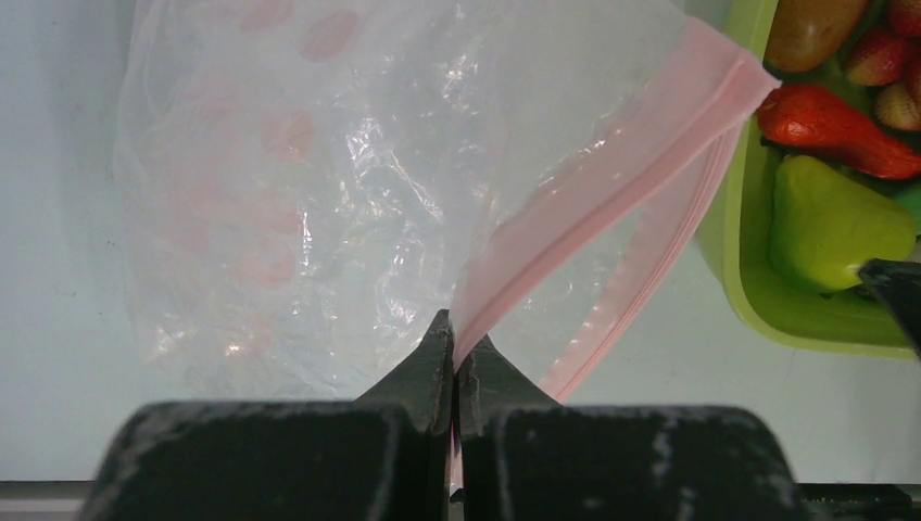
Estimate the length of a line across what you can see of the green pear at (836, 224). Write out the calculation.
Real size ≈ 7.3 cm
Opposite edges: (801, 288), (859, 183)
Size in pixels = √((859 - 801)² + (288 - 183)²) = 120 px
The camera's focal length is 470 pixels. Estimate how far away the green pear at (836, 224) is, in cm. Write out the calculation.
Distance from the camera = focal length · real size / size in pixels = 470 · 7.3 / 120 = 28.6 cm
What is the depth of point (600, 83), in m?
0.302
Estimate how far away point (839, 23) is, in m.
0.266
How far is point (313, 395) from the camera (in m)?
0.343
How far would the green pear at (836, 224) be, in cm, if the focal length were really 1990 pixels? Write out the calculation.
Distance from the camera = focal length · real size / size in pixels = 1990 · 7.3 / 120 = 121.1 cm
